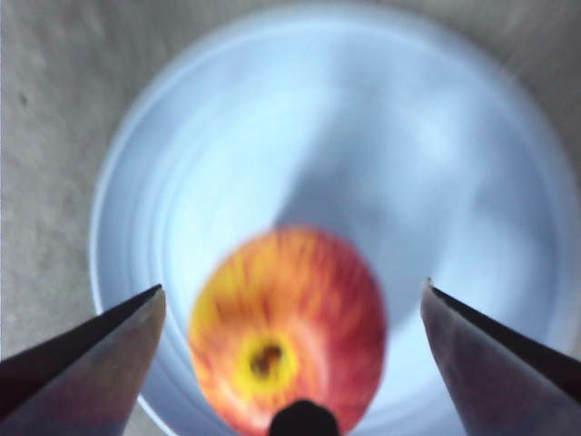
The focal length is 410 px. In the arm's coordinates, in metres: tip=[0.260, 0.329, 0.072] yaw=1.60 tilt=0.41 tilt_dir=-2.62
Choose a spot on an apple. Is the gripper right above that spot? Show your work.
Apple: pixel (290, 327)
Going straight down, the gripper lands at: (297, 295)
Error right in the image ≈ 0.000 m
Error up in the image ≈ -0.009 m
Image right, in the arm's axes = (cos(yaw), sin(yaw)) = (cos(1.60), sin(1.60)) = (-0.029, 1.000)
Image up, in the arm's axes = (-sin(yaw), cos(yaw)) = (-1.000, -0.029)
Move = error right * image right + error up * image up = 0.000 * (-0.029, 1.000) + (-0.009) * (-1.000, -0.029) = (0.009, 0.000) m
New position = tip + move = (0.260, 0.329) + (0.009, 0.000) = (0.269, 0.329) m
Length of the move = sqrt(0.009^2 + 0.000^2) = 0.009 m
Lined up (within 0.02 m)? 0.009 < 0.02, so yes
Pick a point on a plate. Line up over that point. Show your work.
Plate: pixel (363, 137)
Going straight down, the gripper lands at: (297, 295)
Error right in the image ≈ 0.019 m
Error up in the image ≈ 0.060 m
Image right, in the arm's axes = (cos(yaw), sin(yaw)) = (cos(1.60), sin(1.60)) = (-0.029, 1.000)
Image up, in the arm's axes = (-sin(yaw), cos(yaw)) = (-1.000, -0.029)
Move = error right * image right + error up * image up = 0.019 * (-0.029, 1.000) + 0.060 * (-1.000, -0.029) = (-0.061, 0.017) m
New position = tip + move = (0.260, 0.329) + (-0.061, 0.017) = (0.199, 0.346) m
Length of the move = sqrt((-0.061)^2 + 0.017^2) = 0.063 m
Already lined up (within 0.02 m)? 0.063 >= 0.02, so no
